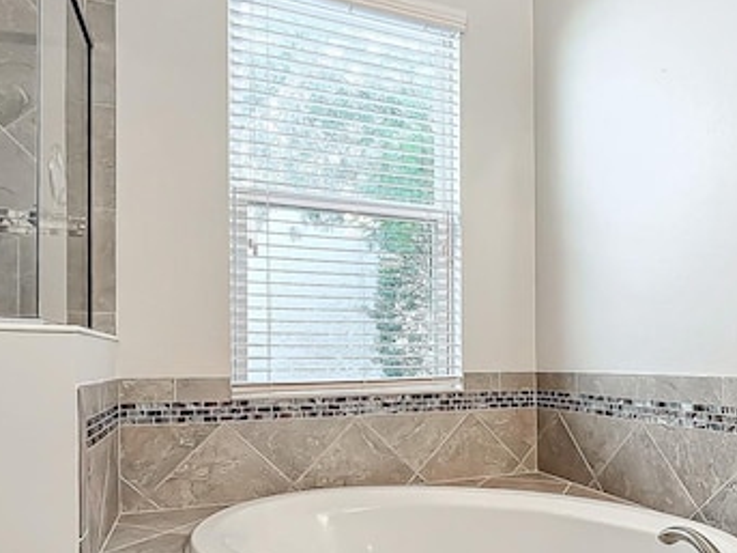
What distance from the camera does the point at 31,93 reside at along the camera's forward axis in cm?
215

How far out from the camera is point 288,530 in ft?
7.05

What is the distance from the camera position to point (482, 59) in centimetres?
298

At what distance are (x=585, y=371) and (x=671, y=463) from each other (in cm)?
54

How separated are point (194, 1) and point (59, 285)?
1100mm

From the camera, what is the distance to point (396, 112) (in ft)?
9.34

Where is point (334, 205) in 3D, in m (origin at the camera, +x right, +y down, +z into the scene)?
(-0.11, -0.25, 2.72)

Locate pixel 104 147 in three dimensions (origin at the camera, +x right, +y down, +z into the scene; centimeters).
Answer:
(-82, -39, 247)

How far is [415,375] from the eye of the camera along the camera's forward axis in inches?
109

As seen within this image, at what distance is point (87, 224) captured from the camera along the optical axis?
2.38 metres

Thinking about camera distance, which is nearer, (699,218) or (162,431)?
(699,218)

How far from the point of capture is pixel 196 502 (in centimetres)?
243

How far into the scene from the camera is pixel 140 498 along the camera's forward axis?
238 cm

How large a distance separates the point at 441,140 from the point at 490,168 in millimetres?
230

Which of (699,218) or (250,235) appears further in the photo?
(250,235)

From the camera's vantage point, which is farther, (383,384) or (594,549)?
(383,384)

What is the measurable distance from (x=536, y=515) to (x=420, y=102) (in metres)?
1.61

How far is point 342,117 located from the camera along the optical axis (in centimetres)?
277

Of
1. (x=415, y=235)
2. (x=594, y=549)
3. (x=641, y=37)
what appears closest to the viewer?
(x=594, y=549)

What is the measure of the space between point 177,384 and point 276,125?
95 centimetres

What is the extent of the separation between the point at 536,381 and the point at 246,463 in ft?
3.86

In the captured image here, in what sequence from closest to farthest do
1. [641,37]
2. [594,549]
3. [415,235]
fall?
[594,549] → [641,37] → [415,235]

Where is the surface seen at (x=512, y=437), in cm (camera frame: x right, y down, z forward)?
(58, 64, 284)
